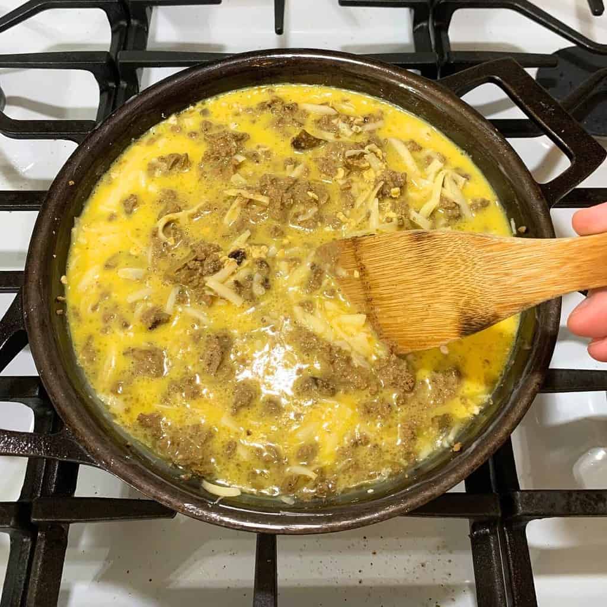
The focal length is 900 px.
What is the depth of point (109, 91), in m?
0.56
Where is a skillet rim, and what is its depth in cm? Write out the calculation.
Pixel: (249, 515)
Edge pixels: (26, 315), (558, 322)
Size in the image = sqrt((558 - 26)^2 + (322 - 315)^2) = 532 px
Real size: about 26.0 cm
Depth = focal length * real size / size in the image = 900 * 26.0 / 532 = 44.0 cm
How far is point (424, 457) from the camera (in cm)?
46.0
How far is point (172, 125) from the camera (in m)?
0.53
